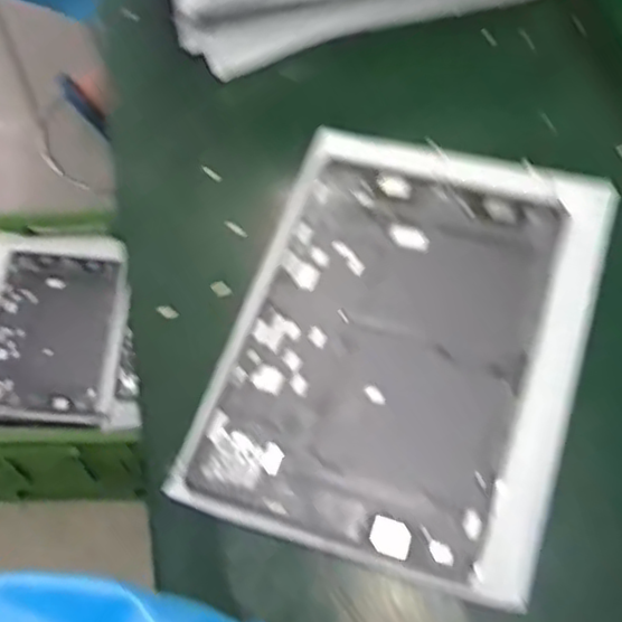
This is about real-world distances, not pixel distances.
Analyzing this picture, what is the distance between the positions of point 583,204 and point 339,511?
255mm

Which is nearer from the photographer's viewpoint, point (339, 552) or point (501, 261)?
point (339, 552)

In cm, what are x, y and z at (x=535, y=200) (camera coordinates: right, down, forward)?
(14.5, -7.1, 51.6)

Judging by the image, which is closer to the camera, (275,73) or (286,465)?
(286,465)

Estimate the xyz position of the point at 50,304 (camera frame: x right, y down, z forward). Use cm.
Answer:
(-38.9, -0.9, 112.7)

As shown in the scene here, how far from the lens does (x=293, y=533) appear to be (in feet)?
1.367

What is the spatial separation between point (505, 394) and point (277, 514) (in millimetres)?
148

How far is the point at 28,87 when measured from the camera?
1573 mm

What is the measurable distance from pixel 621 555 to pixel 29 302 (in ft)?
2.945

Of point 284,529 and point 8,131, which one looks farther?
point 8,131

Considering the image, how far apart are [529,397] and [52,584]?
11.29 inches

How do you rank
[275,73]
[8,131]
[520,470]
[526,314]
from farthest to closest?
[8,131] → [275,73] → [526,314] → [520,470]

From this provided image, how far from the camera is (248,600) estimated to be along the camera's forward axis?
1.349ft

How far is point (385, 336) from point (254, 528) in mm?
144

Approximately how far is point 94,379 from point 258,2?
637 mm

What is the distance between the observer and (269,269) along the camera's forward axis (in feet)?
1.651

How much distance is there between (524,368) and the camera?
458 mm

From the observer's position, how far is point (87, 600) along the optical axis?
11.00 inches

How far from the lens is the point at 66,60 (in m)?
1.553

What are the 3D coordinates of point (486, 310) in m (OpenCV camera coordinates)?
(0.107, 0.000, 0.482)

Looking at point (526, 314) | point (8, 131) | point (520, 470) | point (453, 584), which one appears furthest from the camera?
point (8, 131)

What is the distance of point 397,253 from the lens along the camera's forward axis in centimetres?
51.2

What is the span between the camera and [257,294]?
0.491 m
